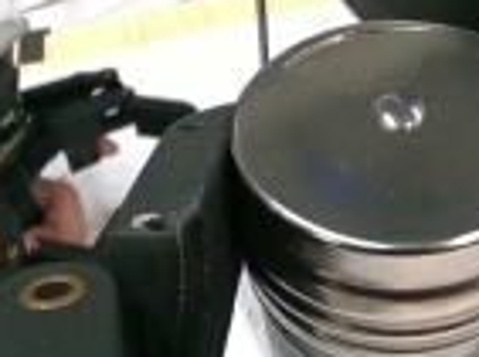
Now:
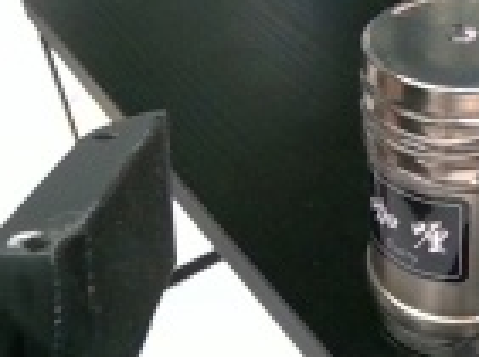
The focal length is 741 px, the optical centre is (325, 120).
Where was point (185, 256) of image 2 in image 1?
hidden
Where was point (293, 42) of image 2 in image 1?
out of view
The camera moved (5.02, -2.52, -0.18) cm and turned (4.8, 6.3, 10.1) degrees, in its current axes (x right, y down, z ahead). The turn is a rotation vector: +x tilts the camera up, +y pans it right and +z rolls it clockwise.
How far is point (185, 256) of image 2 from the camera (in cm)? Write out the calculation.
In image 1: hidden, so can't triangulate
Estimated depth ≈ 51.6 cm
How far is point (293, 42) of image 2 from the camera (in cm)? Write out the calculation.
In image 1: out of view, so can't triangulate
Estimated depth ≈ 31.3 cm
